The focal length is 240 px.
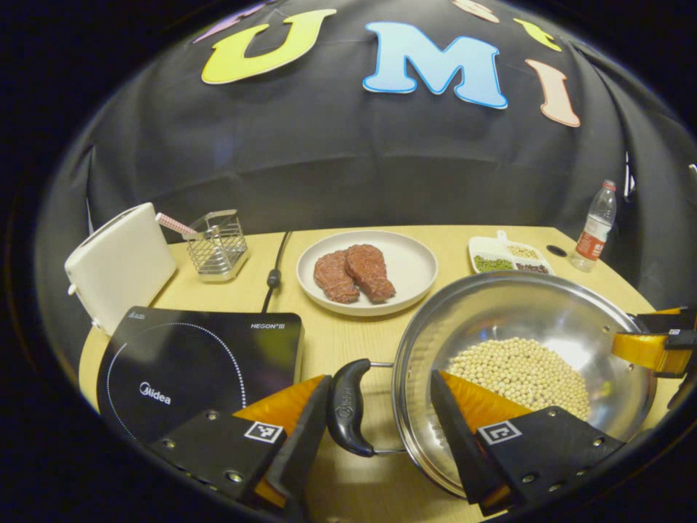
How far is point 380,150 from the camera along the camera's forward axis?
0.46 meters

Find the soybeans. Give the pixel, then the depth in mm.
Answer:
[522, 370], 168 mm

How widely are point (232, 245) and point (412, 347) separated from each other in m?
0.39

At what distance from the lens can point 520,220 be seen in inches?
20.67

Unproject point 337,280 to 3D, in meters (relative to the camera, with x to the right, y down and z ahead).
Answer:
(-0.017, 0.032, 0.341)

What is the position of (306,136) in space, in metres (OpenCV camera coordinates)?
(-0.102, -0.308, 0.438)

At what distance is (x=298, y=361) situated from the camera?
0.619 ft

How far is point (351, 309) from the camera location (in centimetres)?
27.5

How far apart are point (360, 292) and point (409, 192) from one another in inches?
12.63

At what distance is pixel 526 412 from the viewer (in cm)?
6.4

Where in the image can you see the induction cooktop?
(195, 363)

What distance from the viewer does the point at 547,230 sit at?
0.50 meters

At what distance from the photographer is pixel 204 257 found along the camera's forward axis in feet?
1.30

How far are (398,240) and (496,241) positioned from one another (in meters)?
0.21

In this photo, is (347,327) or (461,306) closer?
(461,306)

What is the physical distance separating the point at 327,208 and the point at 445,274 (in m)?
0.33

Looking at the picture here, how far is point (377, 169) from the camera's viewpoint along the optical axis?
484mm

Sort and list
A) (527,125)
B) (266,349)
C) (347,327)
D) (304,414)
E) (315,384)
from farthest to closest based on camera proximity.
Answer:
(527,125), (347,327), (266,349), (315,384), (304,414)

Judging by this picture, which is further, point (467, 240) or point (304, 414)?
point (467, 240)
